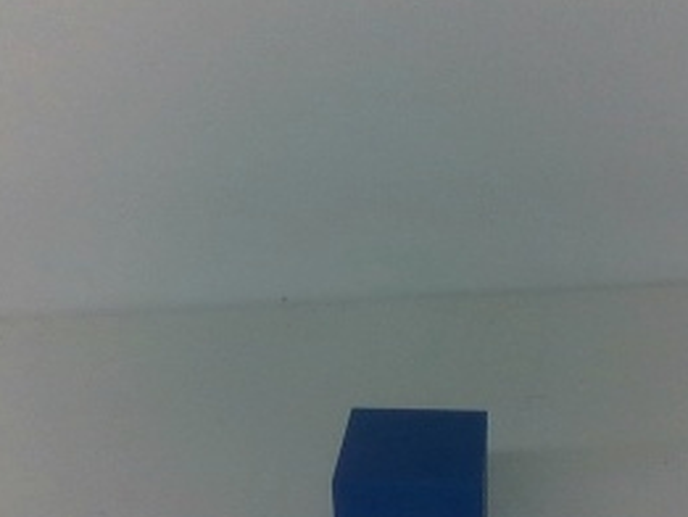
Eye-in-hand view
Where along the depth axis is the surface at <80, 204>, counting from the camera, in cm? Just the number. 62.0
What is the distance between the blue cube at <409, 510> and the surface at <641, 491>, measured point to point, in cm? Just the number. 12.0
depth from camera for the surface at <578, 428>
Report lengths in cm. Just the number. 51.0
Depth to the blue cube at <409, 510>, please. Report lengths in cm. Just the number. 39.2
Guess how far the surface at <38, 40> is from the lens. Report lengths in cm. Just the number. 58.6
